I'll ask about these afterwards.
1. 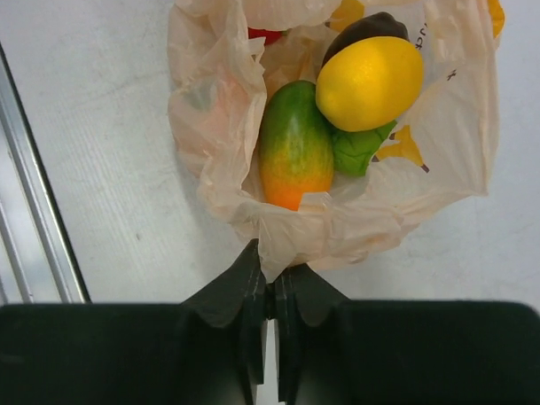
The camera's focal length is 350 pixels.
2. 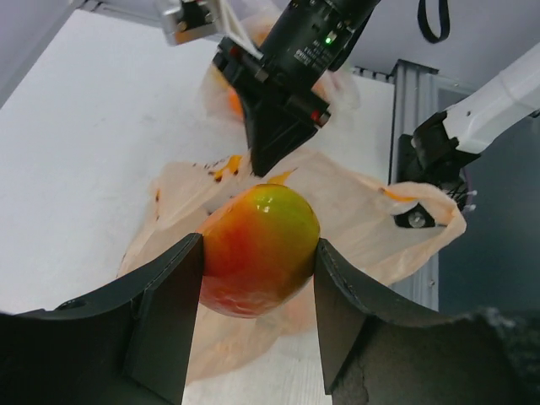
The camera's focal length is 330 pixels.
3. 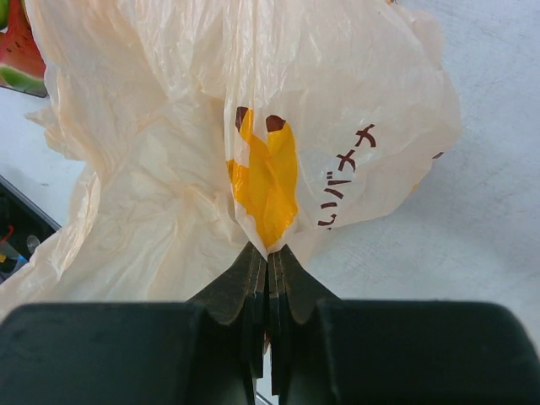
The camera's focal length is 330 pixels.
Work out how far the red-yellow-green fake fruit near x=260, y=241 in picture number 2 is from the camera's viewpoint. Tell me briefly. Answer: Around 12.9 cm.
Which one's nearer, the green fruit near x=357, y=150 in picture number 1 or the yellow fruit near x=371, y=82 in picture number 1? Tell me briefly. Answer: That would be the yellow fruit.
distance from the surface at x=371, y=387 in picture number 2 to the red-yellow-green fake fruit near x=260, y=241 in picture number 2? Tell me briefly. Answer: My estimate is 7.1 cm.
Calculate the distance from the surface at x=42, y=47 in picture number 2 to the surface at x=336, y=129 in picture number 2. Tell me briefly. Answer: roughly 59.9 cm
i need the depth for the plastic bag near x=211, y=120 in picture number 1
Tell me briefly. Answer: The camera is 24.6 cm from the plastic bag near x=211, y=120 in picture number 1.
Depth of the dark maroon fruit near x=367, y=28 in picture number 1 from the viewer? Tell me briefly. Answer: Its depth is about 25.7 cm.
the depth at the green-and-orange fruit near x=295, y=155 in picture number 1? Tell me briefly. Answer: 26.3 cm, roughly.
